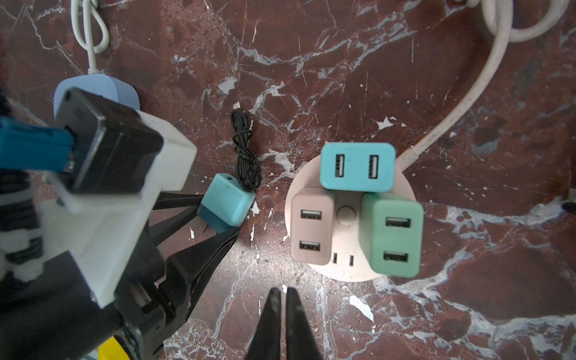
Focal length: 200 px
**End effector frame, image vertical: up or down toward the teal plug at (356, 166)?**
Up

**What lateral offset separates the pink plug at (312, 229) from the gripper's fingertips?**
Right: 0.018 m

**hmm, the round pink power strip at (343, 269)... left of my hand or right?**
Right

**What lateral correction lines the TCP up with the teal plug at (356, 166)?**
Right: 0.042 m

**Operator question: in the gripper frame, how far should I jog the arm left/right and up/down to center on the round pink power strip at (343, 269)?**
Right: 0.049 m; down: 0.046 m

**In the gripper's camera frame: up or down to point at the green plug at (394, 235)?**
Up

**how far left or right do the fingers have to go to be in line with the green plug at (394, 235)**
Right: 0.063 m

